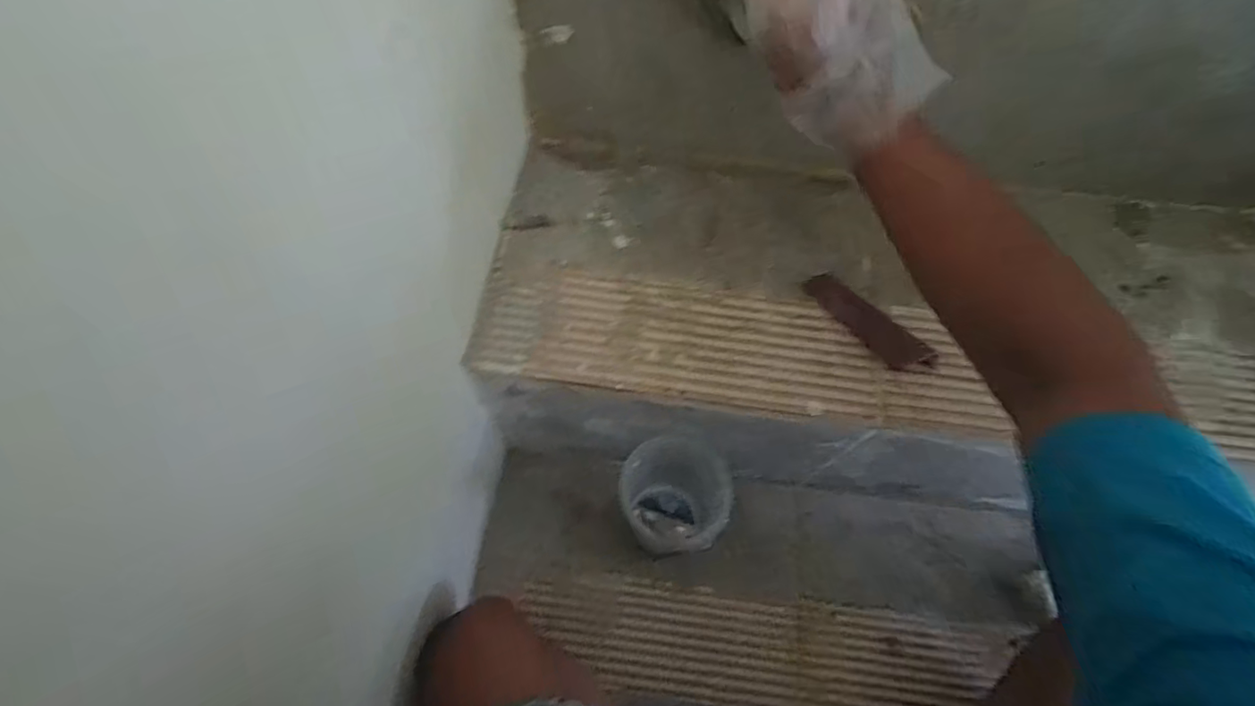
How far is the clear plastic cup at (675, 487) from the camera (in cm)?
54.3
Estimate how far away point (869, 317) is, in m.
0.468
